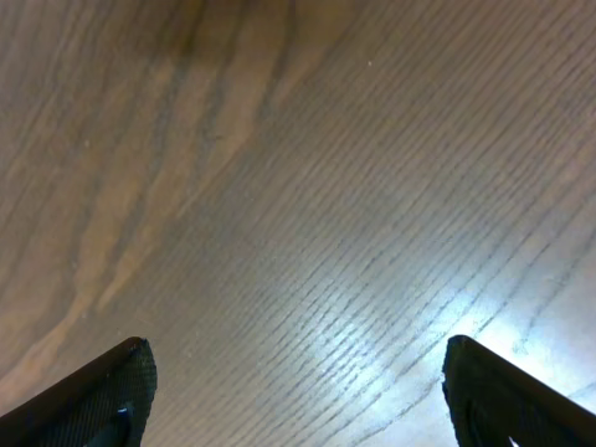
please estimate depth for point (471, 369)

roughly 8.2 cm

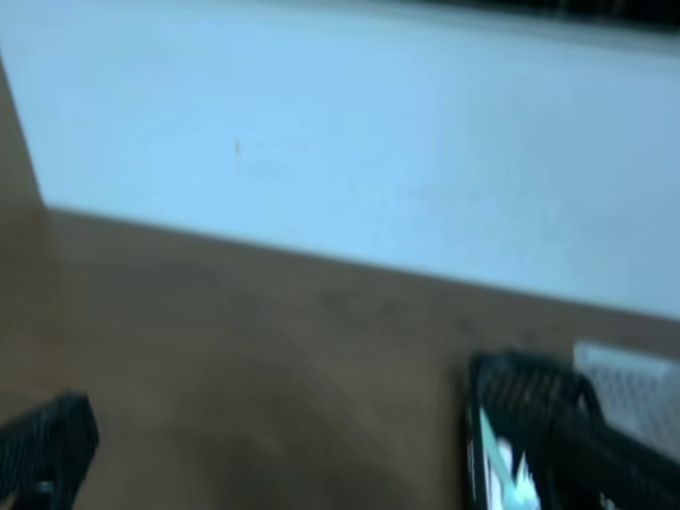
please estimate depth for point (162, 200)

roughly 70.5 cm

